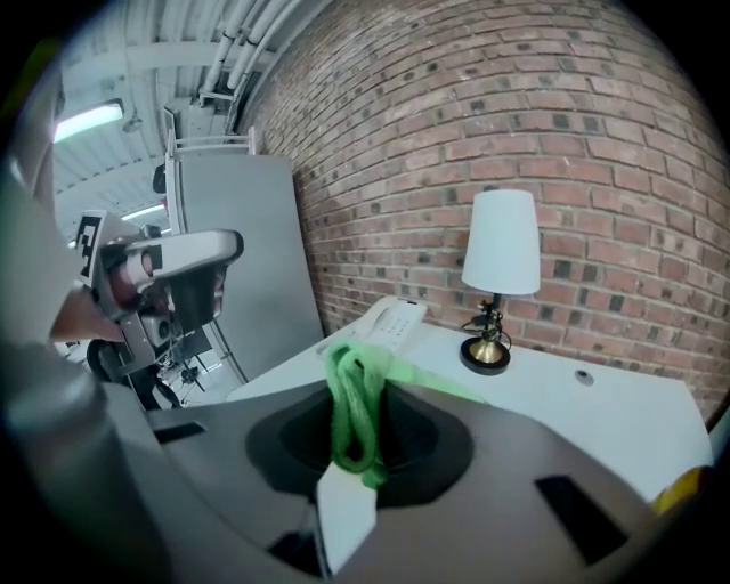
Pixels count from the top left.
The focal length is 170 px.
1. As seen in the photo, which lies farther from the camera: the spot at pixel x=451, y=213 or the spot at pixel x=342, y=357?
The spot at pixel x=451, y=213.
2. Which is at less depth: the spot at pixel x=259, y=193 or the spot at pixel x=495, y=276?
The spot at pixel x=495, y=276.
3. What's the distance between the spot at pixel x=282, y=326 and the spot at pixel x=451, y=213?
About 34.0 inches.
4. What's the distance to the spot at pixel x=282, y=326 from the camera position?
About 32.1 inches.
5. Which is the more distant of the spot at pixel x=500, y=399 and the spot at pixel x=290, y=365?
The spot at pixel x=290, y=365.
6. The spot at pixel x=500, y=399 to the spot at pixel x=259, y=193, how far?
About 41.7 inches.
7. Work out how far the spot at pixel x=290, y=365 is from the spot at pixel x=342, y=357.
About 17.7 inches.
